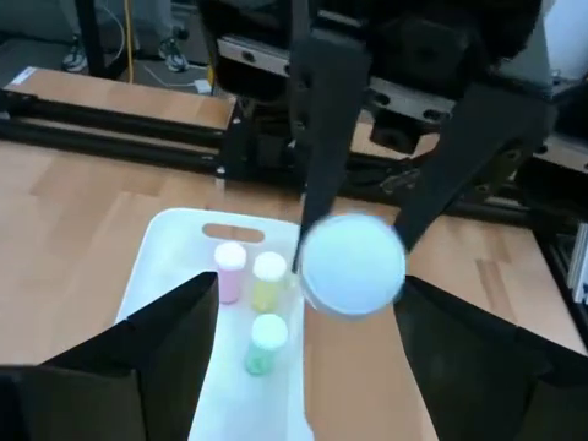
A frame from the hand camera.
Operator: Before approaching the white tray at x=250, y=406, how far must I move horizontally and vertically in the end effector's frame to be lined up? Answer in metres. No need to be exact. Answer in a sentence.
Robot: In the gripper's own frame, pointing the fingers straight at the white tray at x=250, y=406 calls for a shift of 0.03 metres to the left and 0.19 metres down.
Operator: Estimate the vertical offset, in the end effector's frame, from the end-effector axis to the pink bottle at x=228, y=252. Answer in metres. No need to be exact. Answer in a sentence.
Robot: The TCP, moving up or down in the gripper's own frame to center on the pink bottle at x=228, y=252, needs to go 0.08 metres down.
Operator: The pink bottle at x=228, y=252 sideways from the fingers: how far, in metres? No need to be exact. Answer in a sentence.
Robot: The sideways correction needed to align the end effector with the pink bottle at x=228, y=252 is 0.05 metres to the left.
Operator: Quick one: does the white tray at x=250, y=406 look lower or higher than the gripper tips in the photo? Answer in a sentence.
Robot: In the photo, the white tray at x=250, y=406 appears lower than the gripper tips.
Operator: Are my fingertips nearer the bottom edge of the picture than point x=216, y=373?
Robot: No.
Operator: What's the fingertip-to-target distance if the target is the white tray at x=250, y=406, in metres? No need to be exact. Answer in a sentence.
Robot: Distance from the claw tips to the white tray at x=250, y=406 is estimated at 0.25 metres.
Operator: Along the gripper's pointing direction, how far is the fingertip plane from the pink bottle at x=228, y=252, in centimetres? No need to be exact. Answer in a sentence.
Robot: The gripper's remaining advance to be level with the pink bottle at x=228, y=252 is 22 centimetres.
